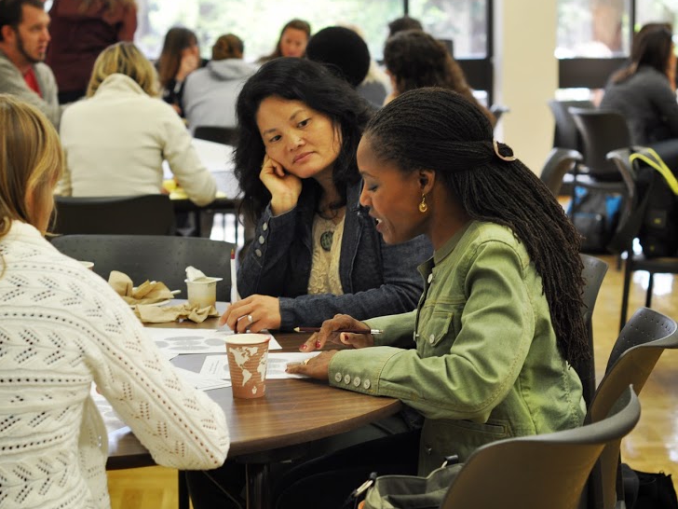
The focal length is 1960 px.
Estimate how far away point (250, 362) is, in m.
3.170
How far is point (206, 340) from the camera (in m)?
4.019
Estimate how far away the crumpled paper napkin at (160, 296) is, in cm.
457.0
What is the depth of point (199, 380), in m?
3.394
